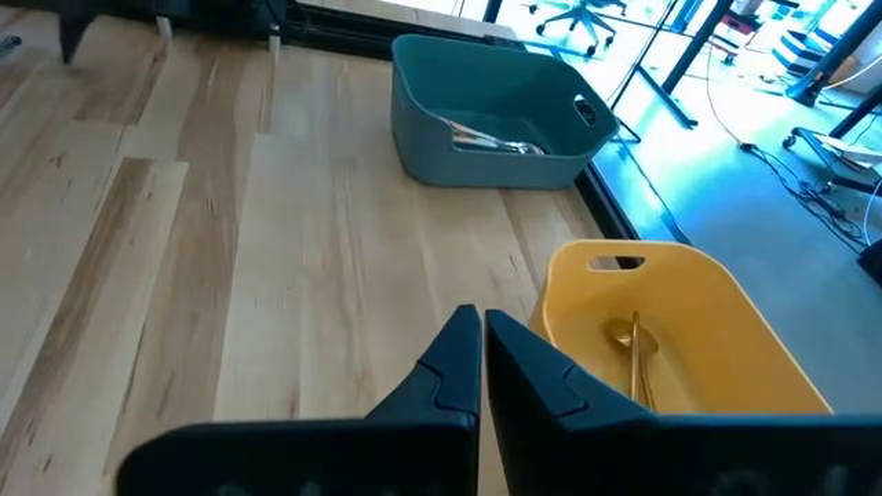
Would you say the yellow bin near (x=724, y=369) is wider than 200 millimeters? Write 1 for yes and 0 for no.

0

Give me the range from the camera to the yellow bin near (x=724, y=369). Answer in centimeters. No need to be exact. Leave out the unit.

31

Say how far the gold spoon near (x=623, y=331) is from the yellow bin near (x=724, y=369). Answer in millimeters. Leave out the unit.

70

